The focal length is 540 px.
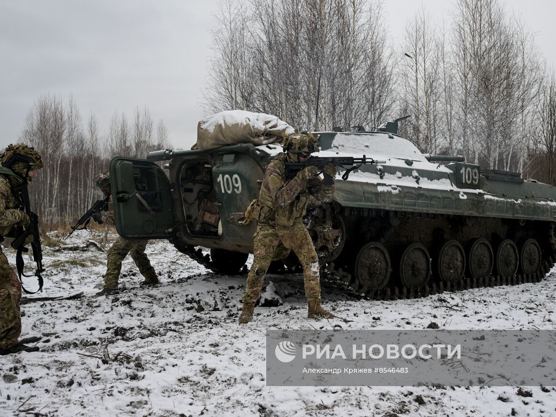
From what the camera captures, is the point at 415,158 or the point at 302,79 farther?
the point at 302,79

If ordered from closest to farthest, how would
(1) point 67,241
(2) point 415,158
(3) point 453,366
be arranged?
(3) point 453,366
(2) point 415,158
(1) point 67,241

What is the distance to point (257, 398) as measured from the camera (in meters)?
3.48

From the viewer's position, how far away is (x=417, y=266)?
782cm

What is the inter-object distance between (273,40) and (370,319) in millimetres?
14621

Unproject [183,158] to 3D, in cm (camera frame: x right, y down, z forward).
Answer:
(-131, -70, 742)

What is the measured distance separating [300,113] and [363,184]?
12.2 meters

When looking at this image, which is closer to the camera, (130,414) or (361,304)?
(130,414)

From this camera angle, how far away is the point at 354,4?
17604 mm

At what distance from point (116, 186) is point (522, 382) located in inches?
207

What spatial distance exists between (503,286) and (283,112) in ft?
35.6

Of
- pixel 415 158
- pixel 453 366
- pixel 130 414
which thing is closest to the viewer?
pixel 130 414

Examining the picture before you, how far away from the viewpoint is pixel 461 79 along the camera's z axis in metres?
23.0

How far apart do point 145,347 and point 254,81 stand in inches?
652

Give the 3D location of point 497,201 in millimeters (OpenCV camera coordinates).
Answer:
(3503, -118, 8651)

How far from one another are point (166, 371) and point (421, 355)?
6.65 ft

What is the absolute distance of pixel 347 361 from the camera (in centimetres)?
417

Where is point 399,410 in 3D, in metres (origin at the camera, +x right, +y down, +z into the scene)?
(0.76, 1.26, 3.37)

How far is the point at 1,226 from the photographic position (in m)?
4.41

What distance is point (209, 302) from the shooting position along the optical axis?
6884mm

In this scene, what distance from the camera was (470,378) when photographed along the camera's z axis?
3916mm

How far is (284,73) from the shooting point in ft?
58.1

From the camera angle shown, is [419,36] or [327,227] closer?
[327,227]
